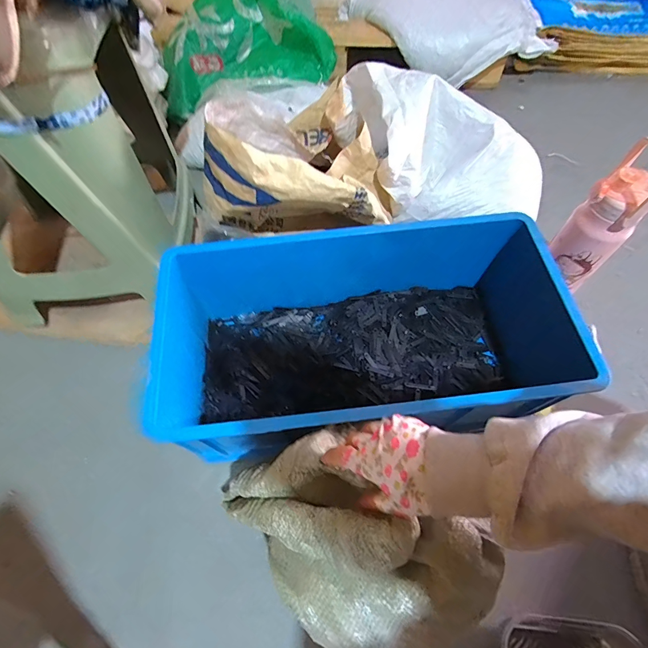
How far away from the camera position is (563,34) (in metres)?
1.078

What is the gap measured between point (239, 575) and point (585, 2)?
193.7 cm

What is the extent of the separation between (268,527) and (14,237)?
878 mm

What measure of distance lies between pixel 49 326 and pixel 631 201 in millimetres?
1036

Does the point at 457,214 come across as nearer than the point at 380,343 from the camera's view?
No

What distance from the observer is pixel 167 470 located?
25.66 inches

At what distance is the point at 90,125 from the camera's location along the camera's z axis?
487mm

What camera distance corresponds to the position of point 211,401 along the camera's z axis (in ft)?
2.061

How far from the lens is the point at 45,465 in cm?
62.8

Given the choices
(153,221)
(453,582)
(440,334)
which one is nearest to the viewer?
(453,582)

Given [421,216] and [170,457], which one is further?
[421,216]

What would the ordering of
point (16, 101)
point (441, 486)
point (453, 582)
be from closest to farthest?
point (441, 486)
point (453, 582)
point (16, 101)

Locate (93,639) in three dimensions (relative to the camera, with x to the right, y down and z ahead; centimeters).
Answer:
(-32.7, 44.8, 53.7)

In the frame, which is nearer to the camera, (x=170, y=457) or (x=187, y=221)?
(x=170, y=457)

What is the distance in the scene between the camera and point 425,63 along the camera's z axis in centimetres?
104.5

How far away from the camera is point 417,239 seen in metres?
0.632

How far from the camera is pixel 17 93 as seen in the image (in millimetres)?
441

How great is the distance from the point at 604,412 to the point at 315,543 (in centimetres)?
59.5

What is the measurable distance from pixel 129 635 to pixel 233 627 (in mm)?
144

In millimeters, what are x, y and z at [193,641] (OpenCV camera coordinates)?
(-181, 441, 525)

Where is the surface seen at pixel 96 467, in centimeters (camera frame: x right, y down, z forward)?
(-38.8, 24.5, 64.5)

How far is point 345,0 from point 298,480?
4.352 feet

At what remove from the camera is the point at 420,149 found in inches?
28.61
